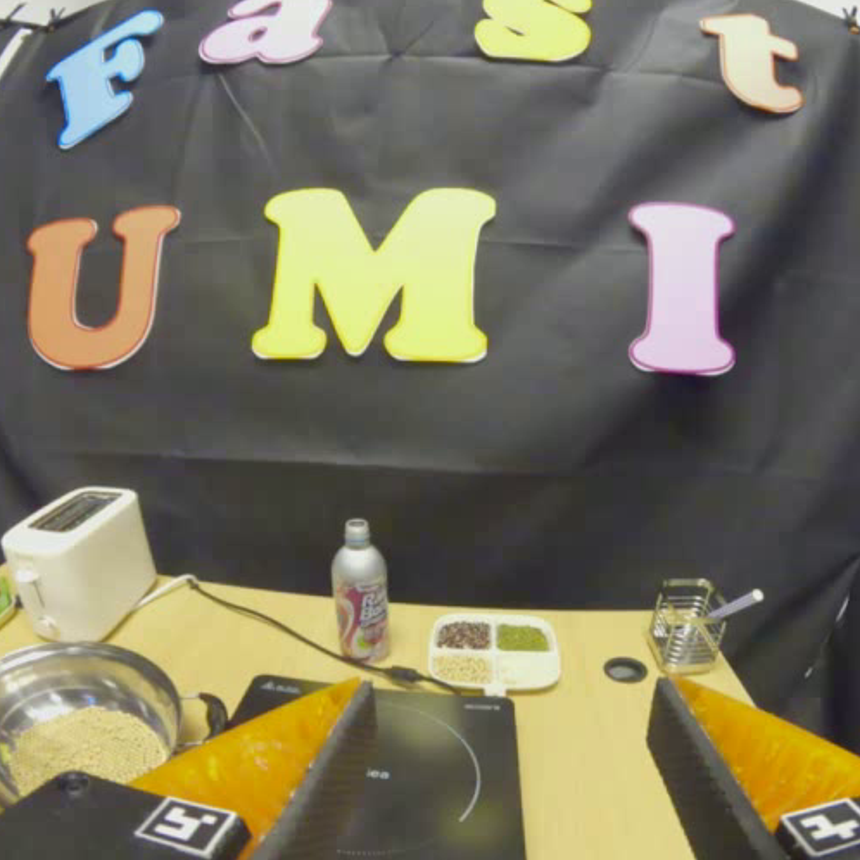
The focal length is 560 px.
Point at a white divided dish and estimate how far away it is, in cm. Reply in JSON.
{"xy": [491, 667], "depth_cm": 61.0}
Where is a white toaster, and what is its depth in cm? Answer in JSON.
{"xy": [76, 546], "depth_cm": 50.8}
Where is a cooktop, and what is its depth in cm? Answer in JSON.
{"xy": [460, 828], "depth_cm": 34.1}
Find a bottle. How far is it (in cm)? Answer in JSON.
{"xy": [360, 569], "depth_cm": 58.3}
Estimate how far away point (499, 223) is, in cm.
71.9
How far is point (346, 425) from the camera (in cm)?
78.7
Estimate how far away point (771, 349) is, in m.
0.75
